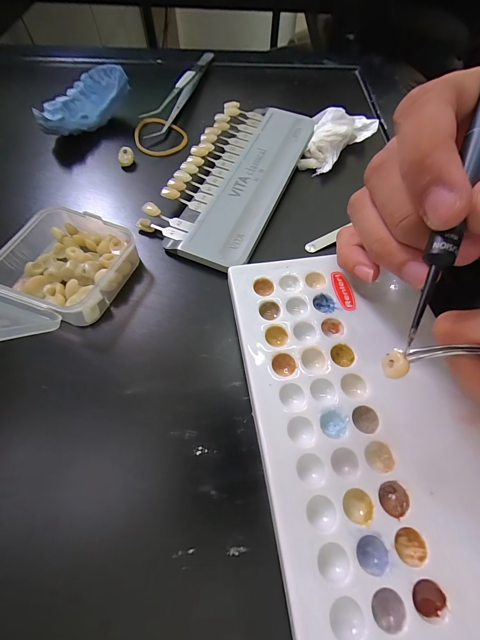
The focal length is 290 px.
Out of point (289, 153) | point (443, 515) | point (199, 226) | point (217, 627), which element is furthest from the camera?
point (217, 627)

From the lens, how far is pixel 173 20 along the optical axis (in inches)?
12.71

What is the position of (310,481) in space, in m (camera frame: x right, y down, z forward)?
(0.026, 0.059, 0.108)

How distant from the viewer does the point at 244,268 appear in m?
0.152

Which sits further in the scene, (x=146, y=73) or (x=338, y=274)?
(x=146, y=73)

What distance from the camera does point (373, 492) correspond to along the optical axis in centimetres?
10.5

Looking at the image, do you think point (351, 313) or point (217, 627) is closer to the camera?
point (351, 313)

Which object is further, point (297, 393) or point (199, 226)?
point (199, 226)

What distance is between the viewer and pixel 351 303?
0.143m

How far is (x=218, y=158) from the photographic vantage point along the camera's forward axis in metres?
0.201

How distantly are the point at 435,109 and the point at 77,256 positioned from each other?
0.538ft

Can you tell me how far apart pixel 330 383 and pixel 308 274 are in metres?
0.057

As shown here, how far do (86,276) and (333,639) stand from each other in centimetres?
16.8

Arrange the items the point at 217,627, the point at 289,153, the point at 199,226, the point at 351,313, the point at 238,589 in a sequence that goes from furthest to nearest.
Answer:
the point at 238,589, the point at 217,627, the point at 289,153, the point at 199,226, the point at 351,313

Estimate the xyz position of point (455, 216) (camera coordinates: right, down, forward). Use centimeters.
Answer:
(6.2, -3.0, 8.5)

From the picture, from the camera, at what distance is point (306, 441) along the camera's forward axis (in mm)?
114

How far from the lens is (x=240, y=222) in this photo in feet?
0.569

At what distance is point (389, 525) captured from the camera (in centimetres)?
10.0

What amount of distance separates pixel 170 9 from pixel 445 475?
1.491 feet

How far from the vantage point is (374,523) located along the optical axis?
0.100 metres

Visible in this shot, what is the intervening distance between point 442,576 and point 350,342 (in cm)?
8.3

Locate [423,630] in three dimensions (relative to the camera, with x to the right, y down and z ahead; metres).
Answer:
(0.055, 0.092, 0.088)
